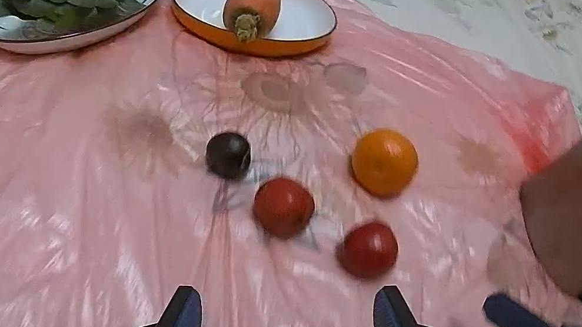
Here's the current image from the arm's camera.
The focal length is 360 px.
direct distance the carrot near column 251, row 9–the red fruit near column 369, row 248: 211 mm.
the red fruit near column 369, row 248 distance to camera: 187 mm.
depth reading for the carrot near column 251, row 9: 266 mm.
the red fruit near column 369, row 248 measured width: 33 mm.
